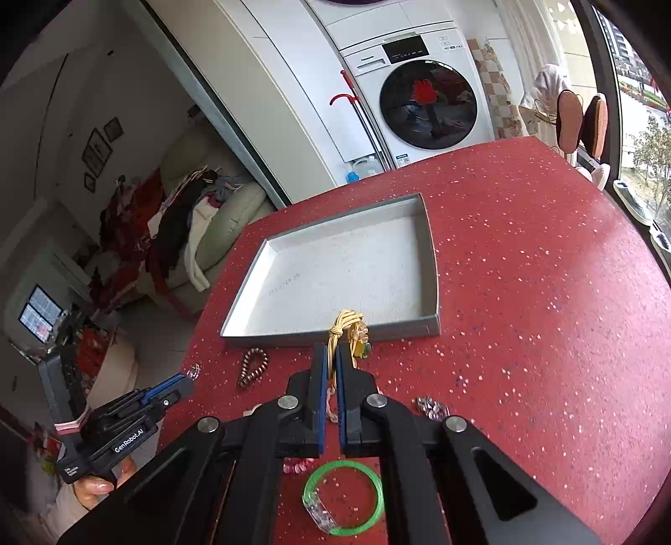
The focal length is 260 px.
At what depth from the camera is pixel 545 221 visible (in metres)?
0.239

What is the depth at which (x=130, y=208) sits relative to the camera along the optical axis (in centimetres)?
212.6

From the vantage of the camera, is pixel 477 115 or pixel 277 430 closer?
pixel 277 430

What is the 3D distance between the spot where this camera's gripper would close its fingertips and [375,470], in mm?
138

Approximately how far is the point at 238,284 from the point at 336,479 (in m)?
0.396

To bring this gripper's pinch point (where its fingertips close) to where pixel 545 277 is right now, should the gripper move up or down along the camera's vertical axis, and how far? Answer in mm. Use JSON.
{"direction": "up", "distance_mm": 46}

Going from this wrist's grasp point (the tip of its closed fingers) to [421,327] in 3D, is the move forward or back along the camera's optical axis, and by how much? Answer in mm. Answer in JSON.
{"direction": "forward", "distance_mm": 98}

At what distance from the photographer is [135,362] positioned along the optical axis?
1.605m

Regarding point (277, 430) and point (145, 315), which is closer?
point (277, 430)

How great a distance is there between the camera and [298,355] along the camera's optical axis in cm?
30.3

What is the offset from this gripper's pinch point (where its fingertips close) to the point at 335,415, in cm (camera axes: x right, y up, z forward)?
(0.6, -8.8, 9.9)

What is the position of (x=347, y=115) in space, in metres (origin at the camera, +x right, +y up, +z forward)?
(0.098, 0.886, 1.124)

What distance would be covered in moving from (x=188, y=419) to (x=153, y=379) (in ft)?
5.187

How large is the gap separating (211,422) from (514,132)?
1.597 meters

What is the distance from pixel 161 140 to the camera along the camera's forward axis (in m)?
1.778

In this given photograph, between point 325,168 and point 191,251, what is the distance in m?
0.731

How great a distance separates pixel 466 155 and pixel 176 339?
1907 millimetres

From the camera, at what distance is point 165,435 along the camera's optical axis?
0.315 metres

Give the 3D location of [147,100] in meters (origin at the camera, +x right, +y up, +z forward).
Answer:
(-1.649, 1.695, 1.439)

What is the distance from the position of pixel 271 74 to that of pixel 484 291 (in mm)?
1076

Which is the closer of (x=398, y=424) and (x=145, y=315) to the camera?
(x=398, y=424)

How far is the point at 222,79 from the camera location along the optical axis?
0.766m

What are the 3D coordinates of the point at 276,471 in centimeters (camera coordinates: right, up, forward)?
(-1.3, -4.8, 5.3)

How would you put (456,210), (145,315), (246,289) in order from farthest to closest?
(145,315)
(246,289)
(456,210)

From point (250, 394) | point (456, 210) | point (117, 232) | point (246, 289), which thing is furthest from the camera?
point (117, 232)

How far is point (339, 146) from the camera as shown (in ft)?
4.203

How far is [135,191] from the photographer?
206.1 centimetres
